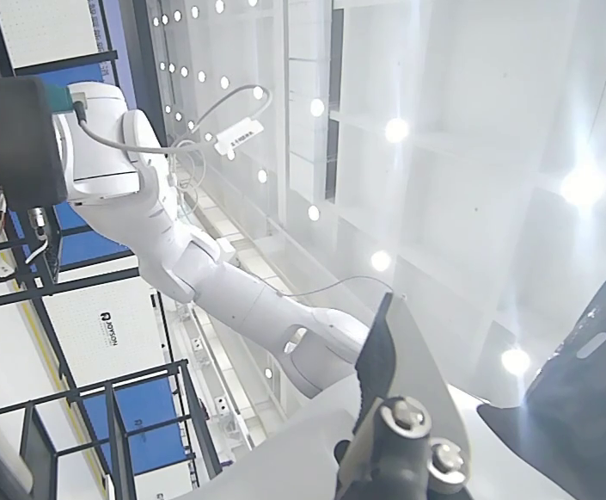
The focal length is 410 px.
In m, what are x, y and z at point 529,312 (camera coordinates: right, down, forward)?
(2.288, 0.661, 4.909)

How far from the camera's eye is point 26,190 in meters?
0.19

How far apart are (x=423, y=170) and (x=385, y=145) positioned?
0.56 meters

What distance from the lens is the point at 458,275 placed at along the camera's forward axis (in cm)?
522.0

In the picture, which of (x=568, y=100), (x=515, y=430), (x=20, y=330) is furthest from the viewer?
(x=568, y=100)

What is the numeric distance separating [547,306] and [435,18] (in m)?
3.16

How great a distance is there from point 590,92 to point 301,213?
11.608 feet

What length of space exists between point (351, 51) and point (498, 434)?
18.949 ft

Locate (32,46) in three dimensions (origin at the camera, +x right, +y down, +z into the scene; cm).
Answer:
(-163.6, -129.7, 227.0)

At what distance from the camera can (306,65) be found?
19.632 feet

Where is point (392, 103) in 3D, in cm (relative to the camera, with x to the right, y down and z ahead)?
(101.3, -170.9, 539.5)

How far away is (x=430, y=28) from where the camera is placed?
4915 millimetres

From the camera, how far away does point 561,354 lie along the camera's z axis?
1.738 feet

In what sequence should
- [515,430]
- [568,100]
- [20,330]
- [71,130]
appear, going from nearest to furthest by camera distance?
[71,130] → [515,430] → [20,330] → [568,100]

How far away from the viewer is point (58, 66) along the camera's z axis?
2.36 metres

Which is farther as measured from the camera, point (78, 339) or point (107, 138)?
point (78, 339)

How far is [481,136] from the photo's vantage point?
192.05 inches

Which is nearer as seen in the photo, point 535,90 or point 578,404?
point 578,404

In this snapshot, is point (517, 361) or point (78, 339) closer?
point (78, 339)

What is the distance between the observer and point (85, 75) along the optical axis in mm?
2466

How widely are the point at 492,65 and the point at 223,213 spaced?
4217mm

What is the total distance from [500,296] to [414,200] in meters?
1.42

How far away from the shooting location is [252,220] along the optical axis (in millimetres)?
7077
